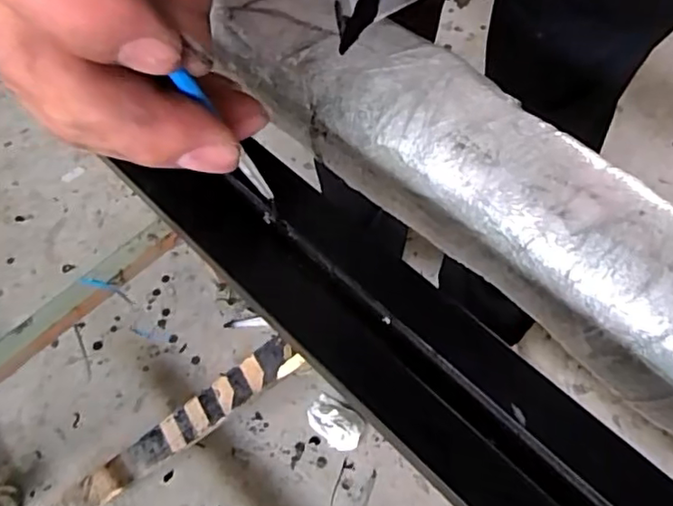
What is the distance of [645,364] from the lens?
19.0cm

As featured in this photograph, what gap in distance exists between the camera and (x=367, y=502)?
0.877m

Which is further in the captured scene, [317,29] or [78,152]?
[78,152]

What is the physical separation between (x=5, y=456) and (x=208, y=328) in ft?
1.215

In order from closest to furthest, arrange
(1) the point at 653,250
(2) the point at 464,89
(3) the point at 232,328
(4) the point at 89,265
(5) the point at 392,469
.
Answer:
(1) the point at 653,250
(2) the point at 464,89
(5) the point at 392,469
(3) the point at 232,328
(4) the point at 89,265

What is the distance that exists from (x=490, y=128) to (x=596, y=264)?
0.063 m

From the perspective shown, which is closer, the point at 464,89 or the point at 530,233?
the point at 530,233

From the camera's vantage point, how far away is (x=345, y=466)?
35.65 inches

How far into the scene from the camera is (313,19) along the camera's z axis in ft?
0.856

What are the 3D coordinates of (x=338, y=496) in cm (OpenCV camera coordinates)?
(0.4, 35.9, 88.6)

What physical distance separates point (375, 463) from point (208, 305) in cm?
39.3

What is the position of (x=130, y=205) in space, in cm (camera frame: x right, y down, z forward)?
(-40.2, -9.4, 118.4)

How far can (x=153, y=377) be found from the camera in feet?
3.318

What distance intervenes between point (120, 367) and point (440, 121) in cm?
93.0

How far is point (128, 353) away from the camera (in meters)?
1.039

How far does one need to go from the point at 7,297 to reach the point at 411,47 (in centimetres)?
108.9

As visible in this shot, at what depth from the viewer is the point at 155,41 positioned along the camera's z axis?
132 millimetres

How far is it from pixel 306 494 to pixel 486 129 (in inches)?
31.16

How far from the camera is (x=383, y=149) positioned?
23.3 centimetres

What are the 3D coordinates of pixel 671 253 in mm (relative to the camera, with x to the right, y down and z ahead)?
(109, 0, 191)

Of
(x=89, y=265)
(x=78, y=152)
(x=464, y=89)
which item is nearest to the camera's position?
(x=464, y=89)

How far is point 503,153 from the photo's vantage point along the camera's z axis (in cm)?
21.6

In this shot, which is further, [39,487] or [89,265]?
[89,265]
